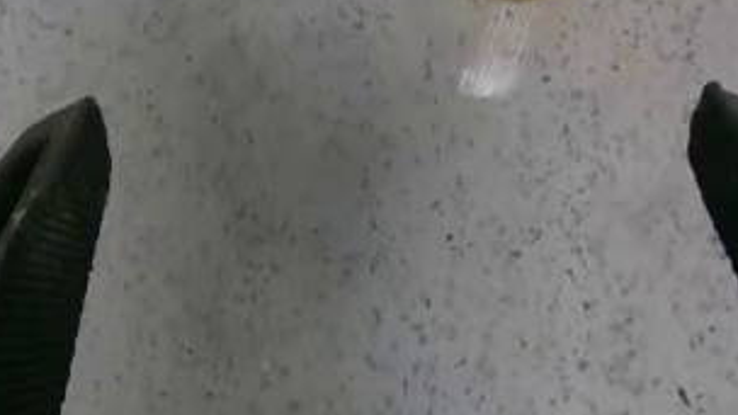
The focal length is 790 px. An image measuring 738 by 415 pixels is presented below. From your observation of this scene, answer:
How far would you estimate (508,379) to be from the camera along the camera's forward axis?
0.30 meters

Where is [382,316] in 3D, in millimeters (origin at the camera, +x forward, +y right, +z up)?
(304, 5, -41)

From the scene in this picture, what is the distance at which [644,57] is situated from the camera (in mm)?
319

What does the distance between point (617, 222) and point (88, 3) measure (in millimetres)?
237

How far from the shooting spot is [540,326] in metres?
0.30

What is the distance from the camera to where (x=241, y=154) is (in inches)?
12.41

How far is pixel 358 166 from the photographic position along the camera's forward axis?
314 millimetres

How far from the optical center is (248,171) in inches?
12.36

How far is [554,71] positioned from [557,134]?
0.087ft

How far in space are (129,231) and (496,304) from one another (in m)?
0.15

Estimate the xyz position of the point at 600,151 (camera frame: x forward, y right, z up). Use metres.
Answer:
(0.313, 0.092, 0.022)

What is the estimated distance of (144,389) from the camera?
0.986ft

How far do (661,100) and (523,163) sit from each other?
6.2 centimetres

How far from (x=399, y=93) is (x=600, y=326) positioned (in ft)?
0.39

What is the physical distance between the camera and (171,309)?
1.002ft

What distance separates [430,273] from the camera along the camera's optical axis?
30.6 centimetres

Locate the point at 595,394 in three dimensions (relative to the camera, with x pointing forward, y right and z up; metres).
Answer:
(0.298, 0.084, -0.069)

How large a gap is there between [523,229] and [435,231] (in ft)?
0.11
